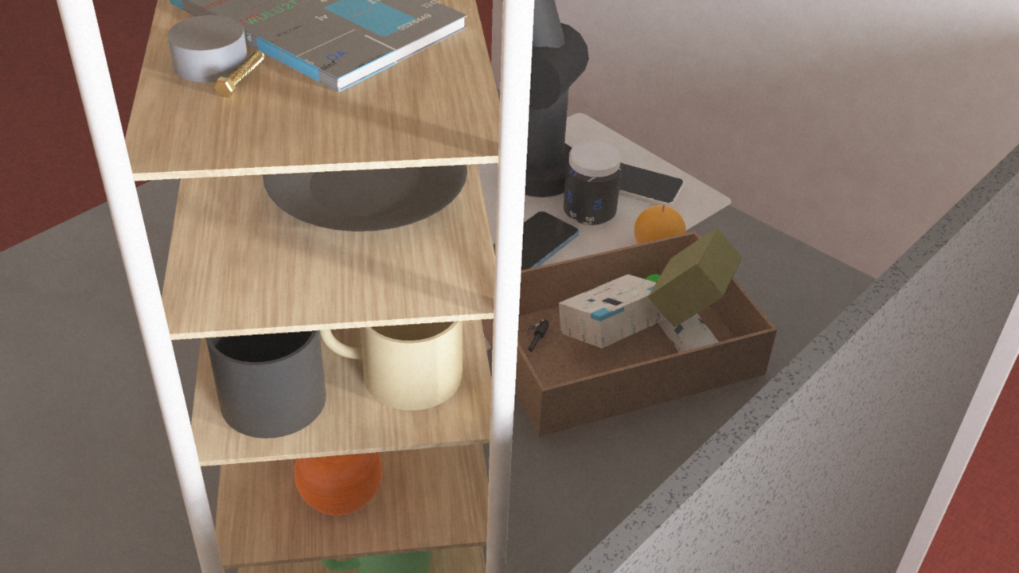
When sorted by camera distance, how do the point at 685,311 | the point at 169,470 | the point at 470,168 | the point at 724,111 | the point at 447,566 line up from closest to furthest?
the point at 470,168
the point at 447,566
the point at 169,470
the point at 685,311
the point at 724,111

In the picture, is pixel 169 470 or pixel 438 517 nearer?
pixel 438 517

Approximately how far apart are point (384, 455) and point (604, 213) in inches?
24.43

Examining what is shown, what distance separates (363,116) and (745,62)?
1.099m

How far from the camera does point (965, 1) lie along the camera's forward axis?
1.430 metres

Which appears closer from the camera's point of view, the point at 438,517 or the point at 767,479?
the point at 767,479

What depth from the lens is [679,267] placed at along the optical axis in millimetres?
1303

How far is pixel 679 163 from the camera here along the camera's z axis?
190.6 cm

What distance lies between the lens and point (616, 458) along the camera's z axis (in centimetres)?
124.2

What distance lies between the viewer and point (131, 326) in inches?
54.33

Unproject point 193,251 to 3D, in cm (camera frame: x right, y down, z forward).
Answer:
(-24.1, -2.6, 84.3)

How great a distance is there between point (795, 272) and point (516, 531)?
582 millimetres

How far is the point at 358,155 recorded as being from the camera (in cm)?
70.8

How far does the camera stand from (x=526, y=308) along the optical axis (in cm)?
140.9

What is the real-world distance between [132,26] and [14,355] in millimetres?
2597

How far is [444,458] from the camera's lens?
3.447 ft

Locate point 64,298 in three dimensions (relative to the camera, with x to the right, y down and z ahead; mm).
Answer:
(-571, 16, 1415)
